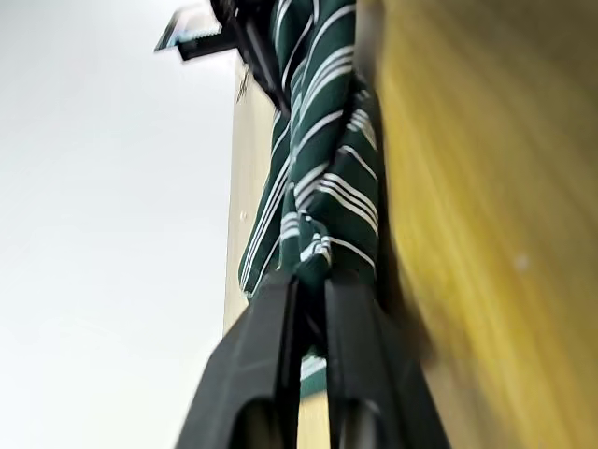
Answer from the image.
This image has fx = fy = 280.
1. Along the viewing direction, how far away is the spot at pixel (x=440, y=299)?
3.7 inches
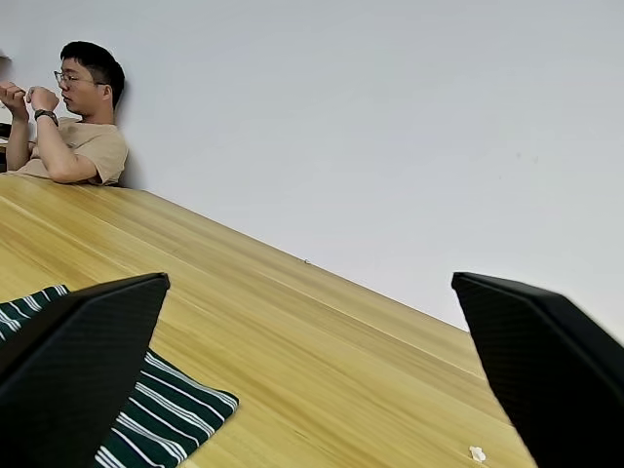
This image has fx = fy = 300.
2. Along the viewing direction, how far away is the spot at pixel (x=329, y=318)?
22.2 inches
